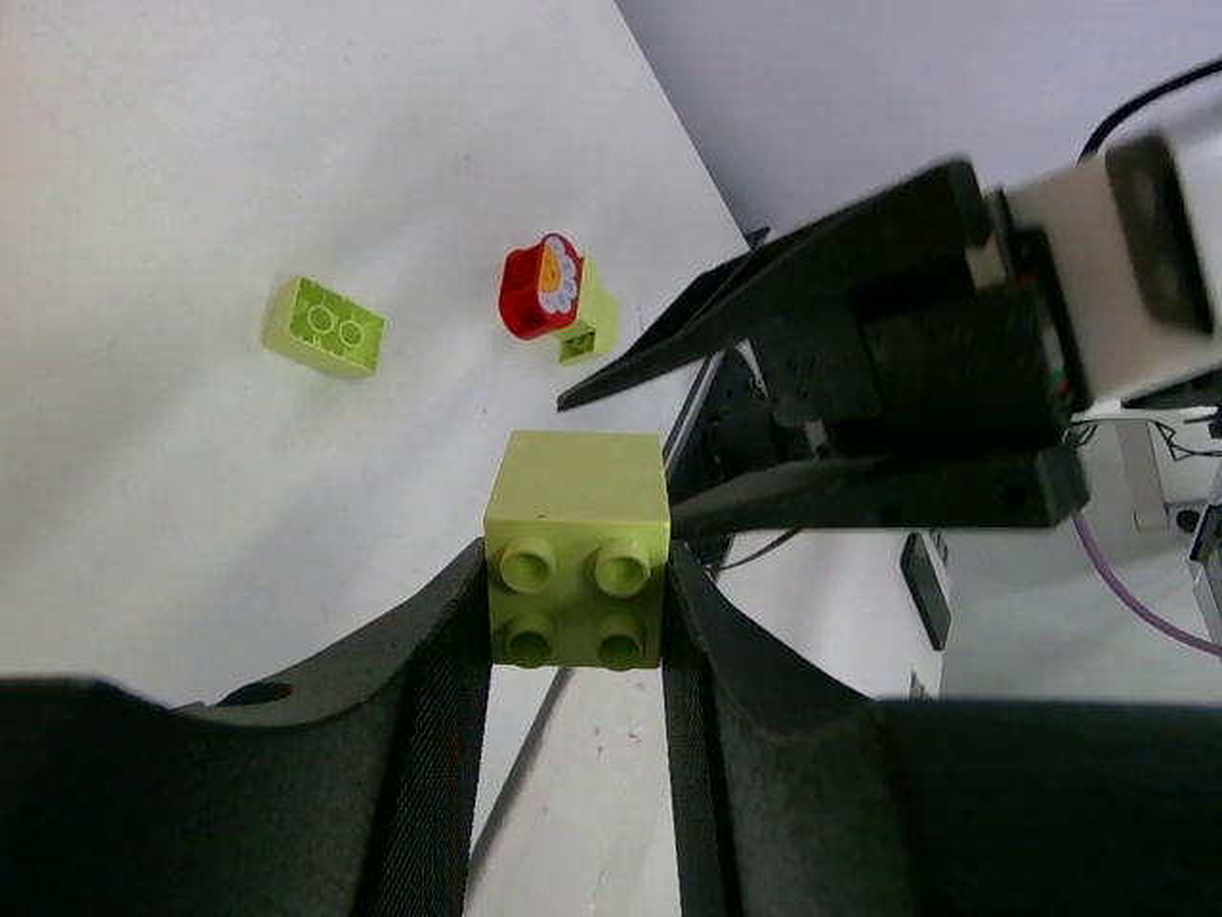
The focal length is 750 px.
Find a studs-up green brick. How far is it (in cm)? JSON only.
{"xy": [579, 507], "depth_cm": 12.8}
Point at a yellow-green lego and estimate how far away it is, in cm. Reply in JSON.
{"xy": [592, 335], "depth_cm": 48.9}
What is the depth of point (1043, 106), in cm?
61.3
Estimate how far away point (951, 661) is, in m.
1.342
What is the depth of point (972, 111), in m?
0.634
